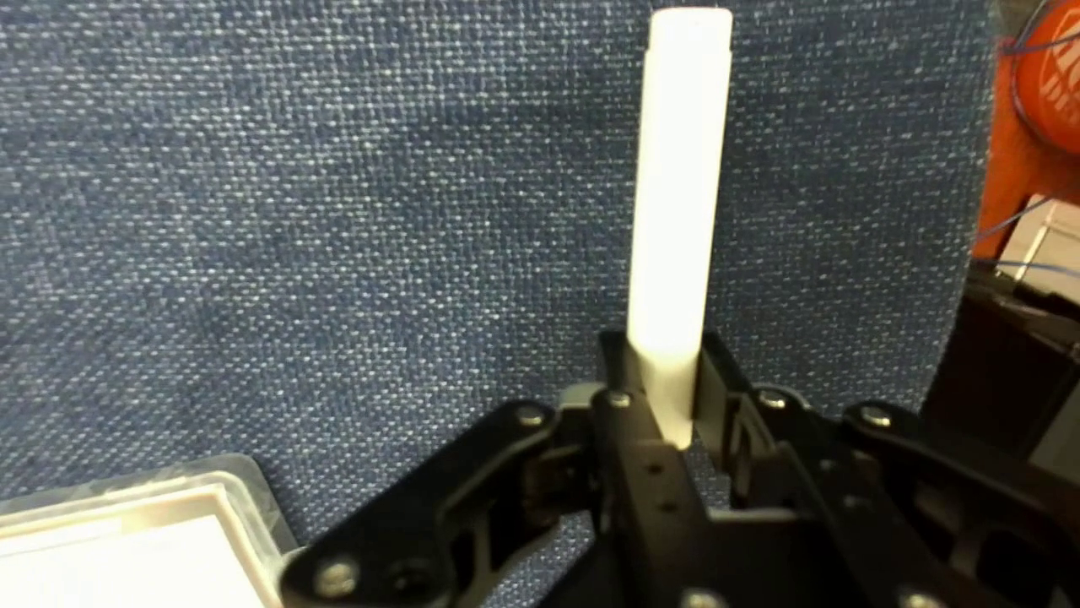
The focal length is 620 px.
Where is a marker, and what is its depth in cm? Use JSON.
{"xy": [681, 186], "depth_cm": 14.1}
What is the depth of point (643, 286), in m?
0.15
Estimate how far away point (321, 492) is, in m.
0.24
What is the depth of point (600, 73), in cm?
18.6
